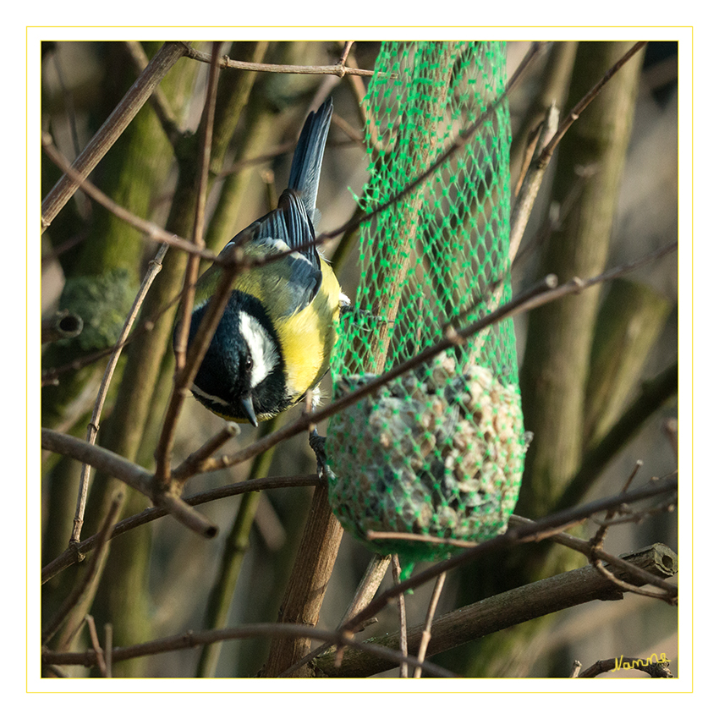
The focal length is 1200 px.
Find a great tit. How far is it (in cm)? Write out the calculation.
Location: (275, 304)
Edges: (242, 420), (331, 98)
Apparent size = sqrt((331 - 242)^2 + (420 - 98)^2) = 334 px
Actual size: about 13.7 cm
Depth = focal length * actual size / apparent size = 1200 * 13.7 / 334 = 49.2 cm
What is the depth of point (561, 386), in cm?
56.6
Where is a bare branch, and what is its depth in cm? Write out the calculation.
Location: (110, 130)
Edges: (41, 232), (179, 42)
Apparent size = sqrt((179 - 41)^2 + (232 - 42)^2) = 235 px
Actual size: about 7.7 cm
Depth = focal length * actual size / apparent size = 1200 * 7.7 / 235 = 39.3 cm
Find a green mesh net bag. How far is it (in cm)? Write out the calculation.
Location: (414, 300)
Edges: (419, 558), (444, 42)
Apparent size = sqrt((444 - 419)^2 + (558 - 42)^2) = 517 px
Actual size: about 17.7 cm
Depth = focal length * actual size / apparent size = 1200 * 17.7 / 517 = 41.1 cm
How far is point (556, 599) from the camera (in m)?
0.392
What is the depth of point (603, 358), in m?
0.602
